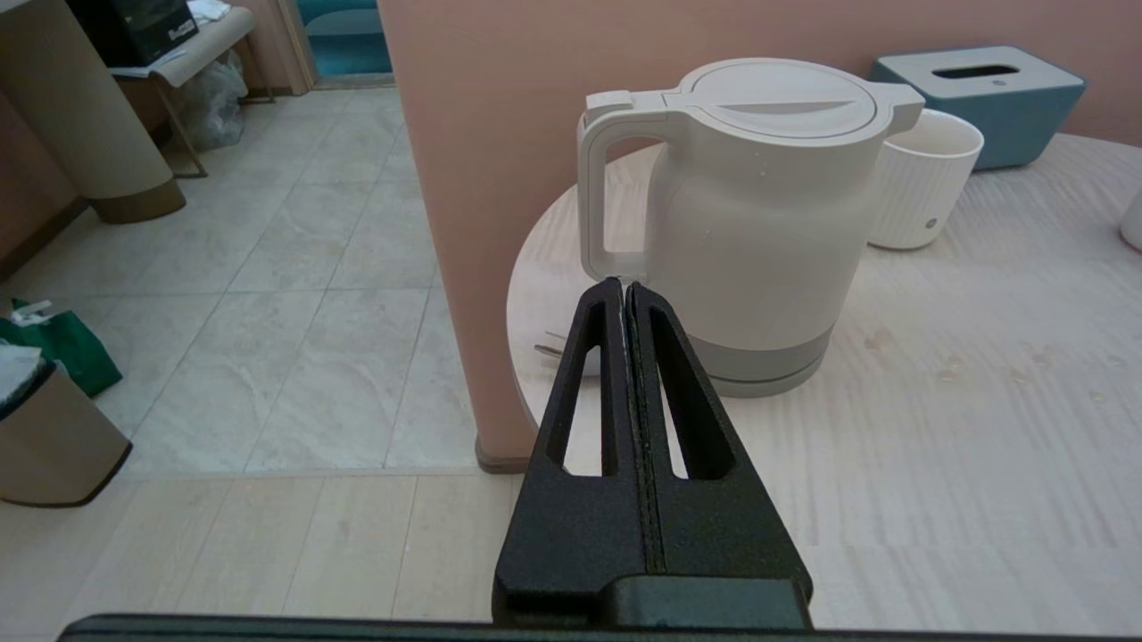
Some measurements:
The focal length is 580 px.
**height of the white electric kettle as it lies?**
18.1 centimetres

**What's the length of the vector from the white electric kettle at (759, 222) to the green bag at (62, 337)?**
164.5 centimetres

